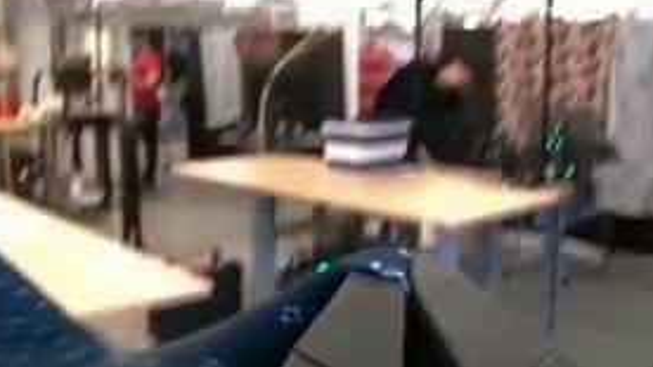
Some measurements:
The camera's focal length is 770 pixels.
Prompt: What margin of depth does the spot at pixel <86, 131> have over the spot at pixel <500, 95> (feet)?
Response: 2.2 feet

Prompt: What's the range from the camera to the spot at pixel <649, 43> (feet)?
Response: 14.4 feet

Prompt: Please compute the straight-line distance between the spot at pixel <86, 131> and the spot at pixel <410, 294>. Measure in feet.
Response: 16.8 feet

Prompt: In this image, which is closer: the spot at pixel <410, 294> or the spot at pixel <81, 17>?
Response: the spot at pixel <410, 294>

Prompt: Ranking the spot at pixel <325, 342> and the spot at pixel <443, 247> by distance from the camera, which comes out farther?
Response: the spot at pixel <443, 247>

